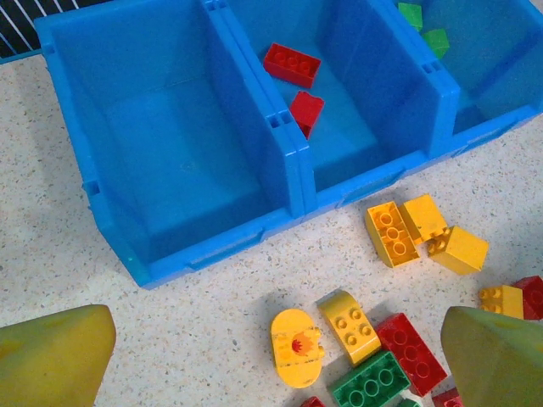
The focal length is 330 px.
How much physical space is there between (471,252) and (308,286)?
16.4cm

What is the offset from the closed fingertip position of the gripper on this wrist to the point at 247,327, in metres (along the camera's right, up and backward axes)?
(-0.024, -0.084, -0.218)

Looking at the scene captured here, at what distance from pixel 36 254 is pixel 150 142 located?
0.522 feet

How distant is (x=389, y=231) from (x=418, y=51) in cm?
17.3

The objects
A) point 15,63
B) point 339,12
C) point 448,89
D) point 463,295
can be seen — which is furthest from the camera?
point 15,63

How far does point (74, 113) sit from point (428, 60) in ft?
0.998

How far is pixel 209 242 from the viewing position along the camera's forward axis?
281 millimetres

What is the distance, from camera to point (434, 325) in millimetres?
326

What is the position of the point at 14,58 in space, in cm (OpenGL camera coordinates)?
(-32.1, 18.1, -40.9)

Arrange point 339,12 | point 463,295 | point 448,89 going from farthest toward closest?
point 339,12 > point 463,295 > point 448,89

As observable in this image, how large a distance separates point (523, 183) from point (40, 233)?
540 mm

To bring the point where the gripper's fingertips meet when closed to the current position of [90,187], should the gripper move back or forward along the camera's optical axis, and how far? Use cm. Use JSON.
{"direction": "forward", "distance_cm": 13.8}

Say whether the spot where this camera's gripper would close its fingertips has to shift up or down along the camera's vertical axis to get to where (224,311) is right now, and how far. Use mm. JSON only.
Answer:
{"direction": "down", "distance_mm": 69}

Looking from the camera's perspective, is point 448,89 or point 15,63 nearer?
point 448,89

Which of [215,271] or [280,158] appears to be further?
[215,271]

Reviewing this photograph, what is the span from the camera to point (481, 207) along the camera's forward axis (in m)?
0.377

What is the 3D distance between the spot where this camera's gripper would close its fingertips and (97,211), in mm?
182

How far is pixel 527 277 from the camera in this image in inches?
13.24

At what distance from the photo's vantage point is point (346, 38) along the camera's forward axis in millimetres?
374

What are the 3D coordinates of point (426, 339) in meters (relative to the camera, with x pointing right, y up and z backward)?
(0.151, -0.134, -0.320)

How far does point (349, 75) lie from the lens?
1.300 ft

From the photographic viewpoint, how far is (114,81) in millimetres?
353

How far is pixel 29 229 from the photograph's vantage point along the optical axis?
1.072 feet

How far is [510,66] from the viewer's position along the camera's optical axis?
369mm

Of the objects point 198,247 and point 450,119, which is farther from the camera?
point 450,119

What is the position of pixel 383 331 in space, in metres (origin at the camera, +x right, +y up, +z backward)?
(0.103, -0.118, -0.303)

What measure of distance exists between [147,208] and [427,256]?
0.299 meters
